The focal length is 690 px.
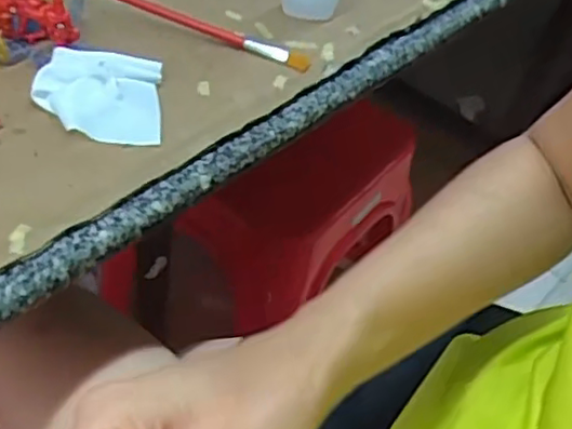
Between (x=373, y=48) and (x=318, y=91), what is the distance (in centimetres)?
7.4

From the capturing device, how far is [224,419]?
221 millimetres

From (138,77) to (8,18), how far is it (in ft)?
0.337

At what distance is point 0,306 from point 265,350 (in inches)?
7.03

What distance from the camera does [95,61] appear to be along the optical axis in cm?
46.3

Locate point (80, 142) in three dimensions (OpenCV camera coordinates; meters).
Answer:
(-0.130, -0.046, 0.433)

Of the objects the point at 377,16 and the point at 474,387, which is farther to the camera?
the point at 377,16

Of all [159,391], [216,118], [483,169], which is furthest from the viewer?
[216,118]

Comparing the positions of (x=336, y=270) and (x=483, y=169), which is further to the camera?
(x=336, y=270)

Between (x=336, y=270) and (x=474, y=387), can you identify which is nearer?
(x=474, y=387)

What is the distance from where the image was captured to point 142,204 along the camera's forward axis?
1.373 ft

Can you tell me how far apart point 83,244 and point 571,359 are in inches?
10.09

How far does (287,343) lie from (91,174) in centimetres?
21.6

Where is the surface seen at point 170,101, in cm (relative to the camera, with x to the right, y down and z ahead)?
(-8.0, -7.8, 47.2)

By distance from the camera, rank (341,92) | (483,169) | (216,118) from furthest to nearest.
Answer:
1. (341,92)
2. (216,118)
3. (483,169)

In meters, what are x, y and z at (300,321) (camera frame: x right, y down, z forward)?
(0.005, 0.041, 0.269)

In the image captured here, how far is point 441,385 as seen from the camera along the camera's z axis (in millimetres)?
407

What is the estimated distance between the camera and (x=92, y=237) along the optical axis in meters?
0.397

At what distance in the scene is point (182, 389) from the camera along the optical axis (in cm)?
23.0

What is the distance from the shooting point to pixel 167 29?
53.1cm

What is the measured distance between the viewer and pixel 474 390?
39.3 cm

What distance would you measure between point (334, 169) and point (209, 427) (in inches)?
23.56

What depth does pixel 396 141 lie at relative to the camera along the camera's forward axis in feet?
2.796
